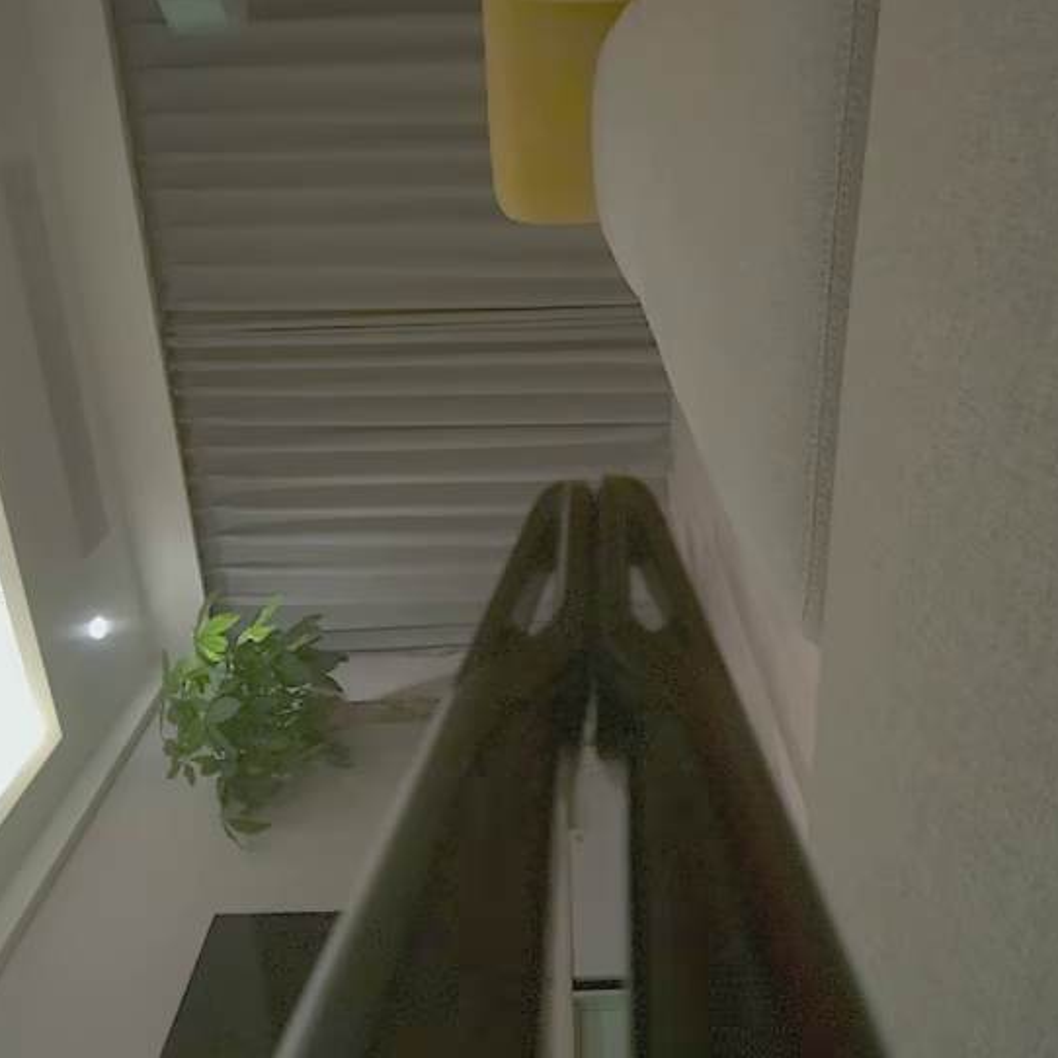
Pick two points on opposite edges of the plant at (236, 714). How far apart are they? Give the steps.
True span ≈ 72.3 cm
Endpoints: (169, 767), (324, 648)
Apparent span = sqrt((324 - 169)^2 + (767 - 648)^2) = 195 px
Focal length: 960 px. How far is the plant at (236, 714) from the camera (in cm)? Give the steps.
Depth = focal length * true span / apparent span = 960 * 72.3 / 195 = 355.9 cm
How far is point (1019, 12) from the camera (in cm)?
23.7
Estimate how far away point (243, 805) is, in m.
3.381
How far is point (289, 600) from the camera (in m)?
4.260
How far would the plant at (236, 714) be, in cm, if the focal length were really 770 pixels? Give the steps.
Depth = focal length * true span / apparent span = 770 * 72.3 / 195 = 285.5 cm
